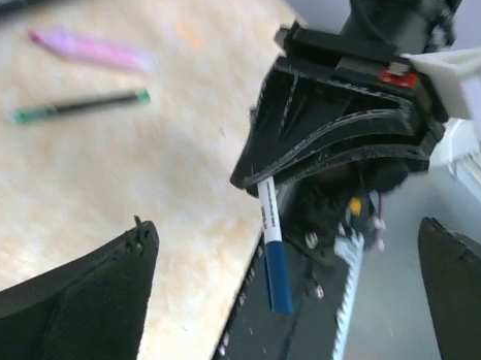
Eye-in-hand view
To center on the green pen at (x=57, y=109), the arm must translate left.
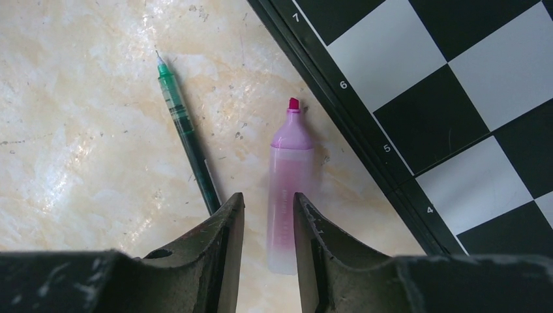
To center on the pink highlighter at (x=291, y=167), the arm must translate right.
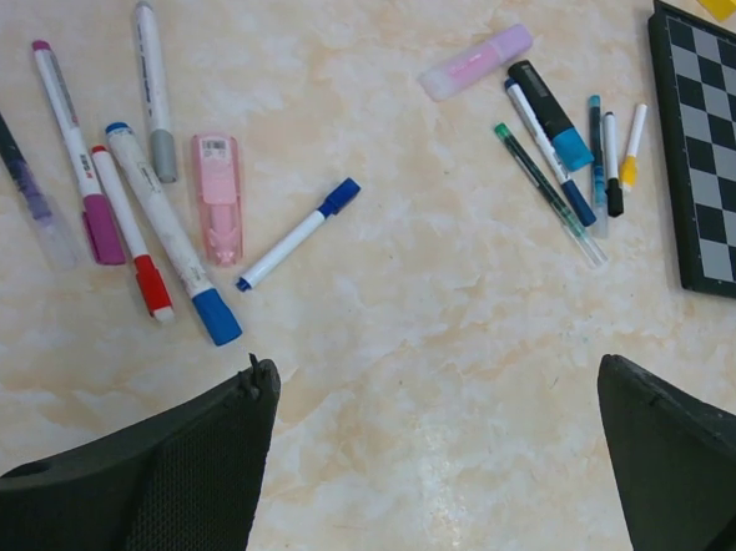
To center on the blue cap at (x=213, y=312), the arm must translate left.
